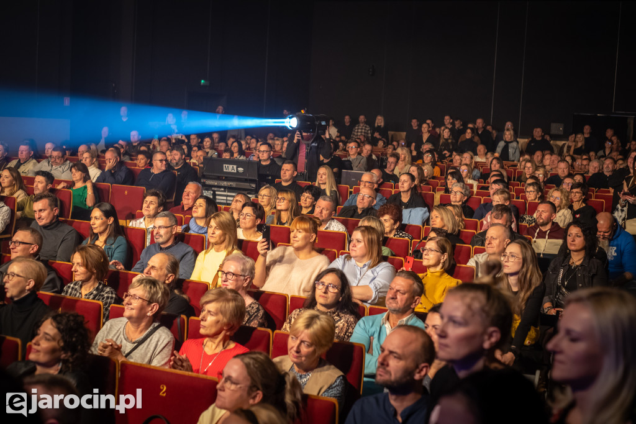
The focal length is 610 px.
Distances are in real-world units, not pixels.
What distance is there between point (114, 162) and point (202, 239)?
297cm

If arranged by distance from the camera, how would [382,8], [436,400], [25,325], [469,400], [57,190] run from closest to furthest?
[469,400] < [436,400] < [25,325] < [57,190] < [382,8]

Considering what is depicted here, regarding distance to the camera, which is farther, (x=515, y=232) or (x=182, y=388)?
(x=515, y=232)

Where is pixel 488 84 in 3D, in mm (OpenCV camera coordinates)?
(4058, -3030, 14430)

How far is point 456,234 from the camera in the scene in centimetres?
484

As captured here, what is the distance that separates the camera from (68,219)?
5129 mm

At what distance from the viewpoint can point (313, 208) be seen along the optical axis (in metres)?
5.64

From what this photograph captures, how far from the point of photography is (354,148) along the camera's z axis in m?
8.02

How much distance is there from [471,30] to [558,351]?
14.3 m

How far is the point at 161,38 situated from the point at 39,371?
10.8 m

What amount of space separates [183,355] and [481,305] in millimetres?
1463

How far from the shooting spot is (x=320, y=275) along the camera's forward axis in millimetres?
3014

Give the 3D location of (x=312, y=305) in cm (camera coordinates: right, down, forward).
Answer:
(-3, 47, 308)

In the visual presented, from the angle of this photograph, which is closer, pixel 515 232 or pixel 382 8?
pixel 515 232

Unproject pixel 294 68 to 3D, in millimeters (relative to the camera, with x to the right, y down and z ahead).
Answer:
(-608, -3650, 15422)

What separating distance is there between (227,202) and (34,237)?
3.36 meters

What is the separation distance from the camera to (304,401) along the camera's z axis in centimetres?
202

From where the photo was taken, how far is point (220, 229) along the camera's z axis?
13.0 feet

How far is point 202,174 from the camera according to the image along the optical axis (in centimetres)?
717

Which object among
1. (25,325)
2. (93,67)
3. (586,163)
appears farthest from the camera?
(93,67)

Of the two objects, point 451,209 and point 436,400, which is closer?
point 436,400

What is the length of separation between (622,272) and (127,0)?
998 cm

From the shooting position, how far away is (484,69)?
14445 mm
